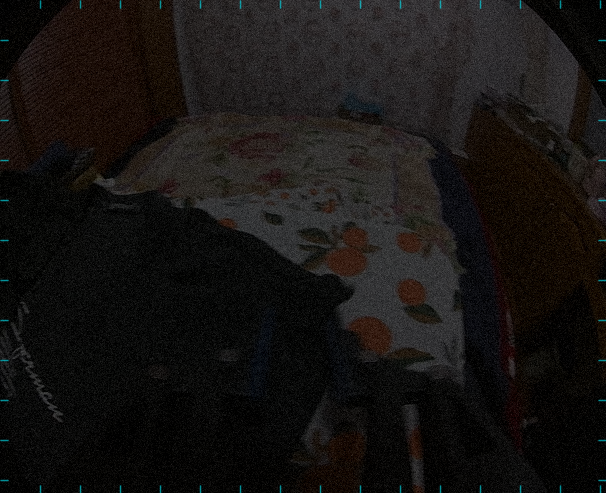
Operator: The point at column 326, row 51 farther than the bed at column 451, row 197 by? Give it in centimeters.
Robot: Roughly 59.8 centimeters farther from the camera.
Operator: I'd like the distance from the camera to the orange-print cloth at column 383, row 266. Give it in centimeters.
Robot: I'd estimate 14.8 centimeters.
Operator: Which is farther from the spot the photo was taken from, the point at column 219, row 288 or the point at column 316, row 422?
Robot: My answer is the point at column 219, row 288.
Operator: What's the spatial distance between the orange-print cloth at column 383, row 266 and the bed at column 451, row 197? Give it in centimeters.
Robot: It comes to 70.2 centimeters.
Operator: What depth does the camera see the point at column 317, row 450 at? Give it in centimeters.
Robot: Somewhere near 8.1 centimeters.
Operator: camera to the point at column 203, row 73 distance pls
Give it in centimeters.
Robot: The point at column 203, row 73 sits about 150.1 centimeters away.
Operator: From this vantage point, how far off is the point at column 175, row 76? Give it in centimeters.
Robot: Maybe 142.0 centimeters.
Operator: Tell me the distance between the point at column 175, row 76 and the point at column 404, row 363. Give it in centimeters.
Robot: Close to 236.8 centimeters.
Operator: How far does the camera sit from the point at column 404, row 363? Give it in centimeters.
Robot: Close to 10.6 centimeters.
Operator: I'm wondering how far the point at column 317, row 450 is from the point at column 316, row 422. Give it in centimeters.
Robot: About 1.6 centimeters apart.
